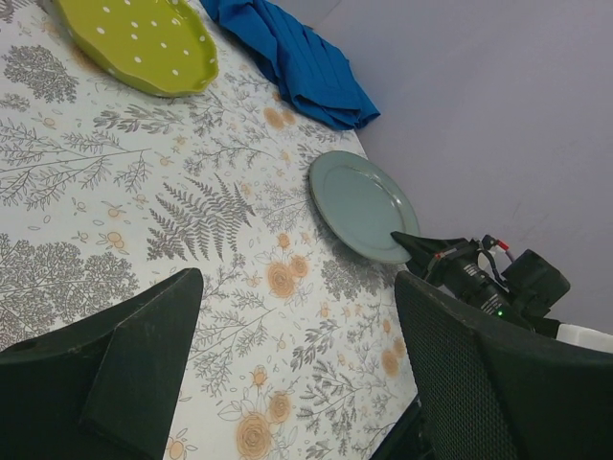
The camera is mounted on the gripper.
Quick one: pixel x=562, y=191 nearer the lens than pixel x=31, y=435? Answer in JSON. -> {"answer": false}
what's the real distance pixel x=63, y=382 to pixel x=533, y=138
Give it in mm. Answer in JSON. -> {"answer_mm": 733}
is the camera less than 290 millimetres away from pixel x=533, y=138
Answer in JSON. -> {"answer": false}
